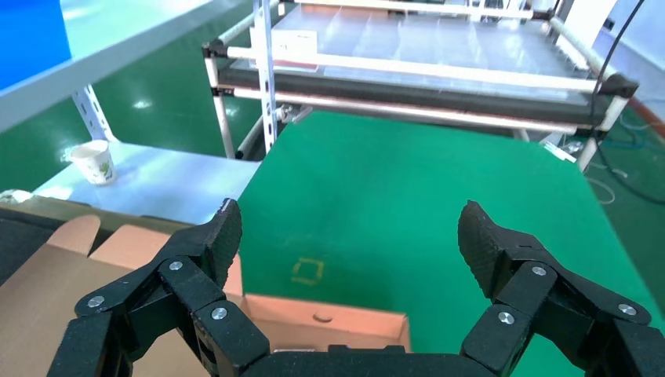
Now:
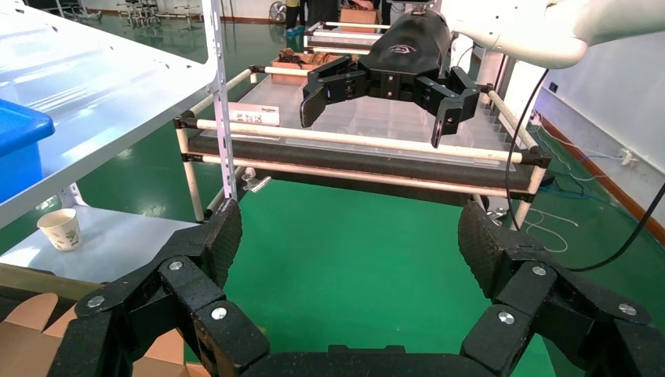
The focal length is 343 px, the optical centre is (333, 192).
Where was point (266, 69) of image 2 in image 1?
[295, 0]
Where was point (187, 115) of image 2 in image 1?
[216, 43]
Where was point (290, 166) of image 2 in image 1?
[330, 99]
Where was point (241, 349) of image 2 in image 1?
on the gripper
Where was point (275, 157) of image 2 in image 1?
[313, 89]
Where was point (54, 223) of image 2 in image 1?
[87, 154]
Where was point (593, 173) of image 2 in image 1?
[647, 120]
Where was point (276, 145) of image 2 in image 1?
[313, 77]
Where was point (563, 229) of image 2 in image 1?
[610, 180]
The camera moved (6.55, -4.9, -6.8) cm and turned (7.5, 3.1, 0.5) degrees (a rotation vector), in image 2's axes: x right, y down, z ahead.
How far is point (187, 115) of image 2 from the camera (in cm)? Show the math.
Same point in image 1: (216, 43)
Lens distortion: small
Without the rotation = (216, 43) rotated by (-7.5, -3.1, -0.5) degrees = (200, 92)
Parallax in y = 92 - 115 = -23 px
Pixels from centre = 92 - 192 = -100 px
Depth = (focal length · move down - pixels from centre · move ahead) / parallax = (343 · (-4.9) - (-100) · (-6.8)) / (-23) = (-1680.7 - 680) / (-23) = -2360.7 / (-23) = 102.6 cm
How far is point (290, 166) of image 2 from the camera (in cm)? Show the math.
Same point in image 1: (330, 99)
Lens distortion: small
Without the rotation = (330, 99) rotated by (-7.5, -3.1, -0.5) degrees = (311, 146)
Parallax in x = 311 - 290 = 21 px
Pixels from centre = 311 - 333 = -22 px
Depth = (focal length · move right - pixels from centre · move ahead) / parallax = (343 · 6.55 - (-22) · (-6.8)) / 21 = (2246.65 - 149.6) / 21 = 2097.05 / 21 = 99.9 cm
